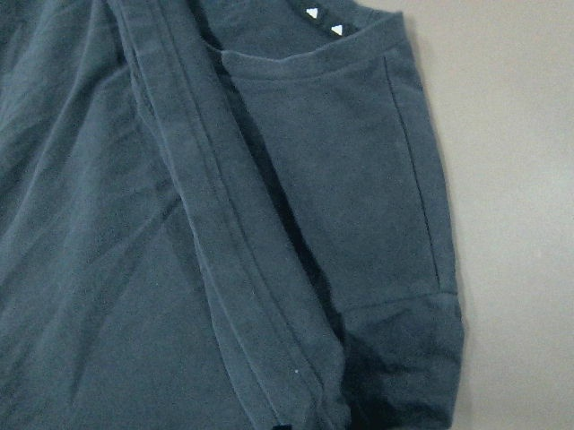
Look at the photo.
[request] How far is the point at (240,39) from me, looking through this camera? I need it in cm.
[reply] 24.1 centimeters
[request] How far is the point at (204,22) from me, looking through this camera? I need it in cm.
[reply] 24.9 centimeters
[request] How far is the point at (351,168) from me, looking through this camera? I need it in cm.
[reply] 20.1 centimeters
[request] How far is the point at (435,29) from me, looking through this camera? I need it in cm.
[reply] 21.5 centimeters
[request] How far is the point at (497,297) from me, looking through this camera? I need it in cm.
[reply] 17.3 centimeters
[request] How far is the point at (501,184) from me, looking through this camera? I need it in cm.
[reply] 18.5 centimeters
